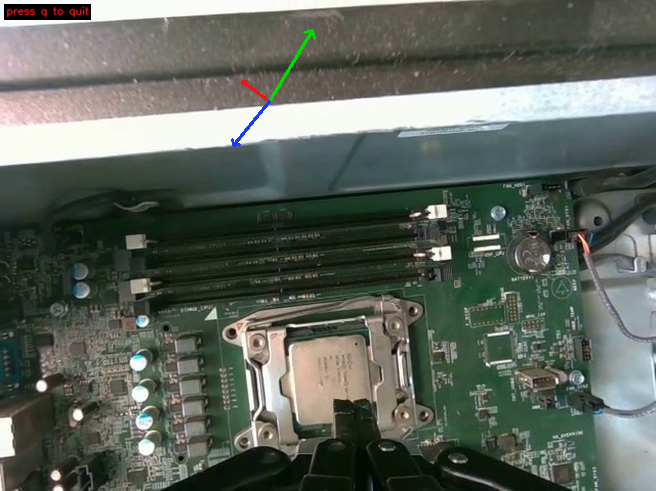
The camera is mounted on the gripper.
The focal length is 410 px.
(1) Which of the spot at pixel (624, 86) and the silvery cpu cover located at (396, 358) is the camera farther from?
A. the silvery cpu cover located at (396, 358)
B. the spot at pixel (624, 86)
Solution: A. the silvery cpu cover located at (396, 358)
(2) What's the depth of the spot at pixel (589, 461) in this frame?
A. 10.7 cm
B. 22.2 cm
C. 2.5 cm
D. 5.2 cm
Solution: B. 22.2 cm
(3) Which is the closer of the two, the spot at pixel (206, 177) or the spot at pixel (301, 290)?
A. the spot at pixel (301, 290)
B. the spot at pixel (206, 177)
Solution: B. the spot at pixel (206, 177)
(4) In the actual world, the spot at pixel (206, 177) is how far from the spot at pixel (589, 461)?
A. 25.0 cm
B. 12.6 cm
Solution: A. 25.0 cm
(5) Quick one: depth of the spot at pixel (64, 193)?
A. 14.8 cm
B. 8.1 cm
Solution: A. 14.8 cm
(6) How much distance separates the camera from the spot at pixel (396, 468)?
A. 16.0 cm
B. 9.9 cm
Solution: B. 9.9 cm
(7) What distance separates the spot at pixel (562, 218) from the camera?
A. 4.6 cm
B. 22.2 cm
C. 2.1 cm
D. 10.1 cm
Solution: B. 22.2 cm
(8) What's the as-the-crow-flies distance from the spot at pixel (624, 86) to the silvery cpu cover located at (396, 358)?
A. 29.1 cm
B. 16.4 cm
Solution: B. 16.4 cm
